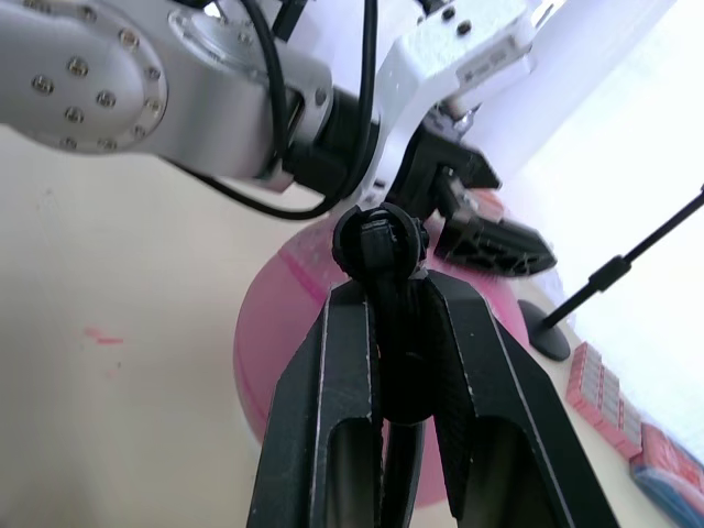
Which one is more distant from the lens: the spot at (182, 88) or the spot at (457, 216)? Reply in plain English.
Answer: Comparing the spot at (457, 216) and the spot at (182, 88), the more distant object is the spot at (457, 216).
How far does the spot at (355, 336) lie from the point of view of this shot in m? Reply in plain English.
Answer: Measured from the camera, the spot at (355, 336) is 0.072 metres away.
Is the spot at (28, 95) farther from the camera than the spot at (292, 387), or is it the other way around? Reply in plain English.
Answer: Checking the spot at (28, 95) against the spot at (292, 387), the farther from the camera turns out to be the spot at (28, 95).
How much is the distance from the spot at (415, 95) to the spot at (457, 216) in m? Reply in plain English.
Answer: The actual distance between the spot at (415, 95) and the spot at (457, 216) is close to 0.054 metres.
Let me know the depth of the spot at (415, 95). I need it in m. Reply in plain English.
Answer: The spot at (415, 95) lies at roughly 0.178 metres from the camera.
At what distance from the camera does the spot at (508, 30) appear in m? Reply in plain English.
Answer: The camera sees the spot at (508, 30) at a depth of 0.162 metres.
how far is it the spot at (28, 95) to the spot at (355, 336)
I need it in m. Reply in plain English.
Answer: Straight-line distance, the spot at (28, 95) to the spot at (355, 336): 0.146 metres.
